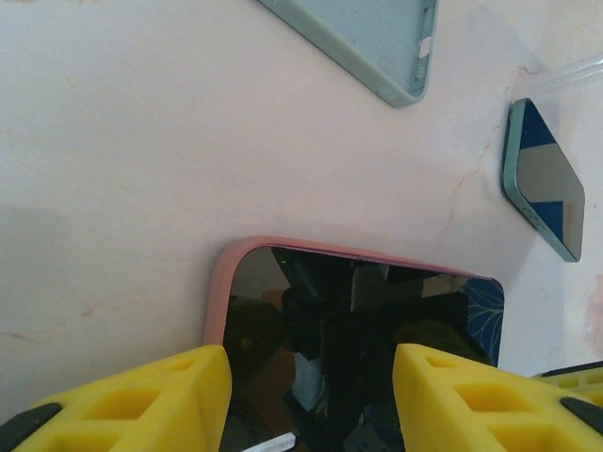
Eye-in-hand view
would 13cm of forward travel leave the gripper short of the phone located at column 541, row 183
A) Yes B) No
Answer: A)
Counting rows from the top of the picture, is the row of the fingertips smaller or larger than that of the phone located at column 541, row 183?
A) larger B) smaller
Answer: A)
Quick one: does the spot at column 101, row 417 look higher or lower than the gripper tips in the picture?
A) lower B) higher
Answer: A)
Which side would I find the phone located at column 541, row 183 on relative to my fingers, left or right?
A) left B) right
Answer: B)
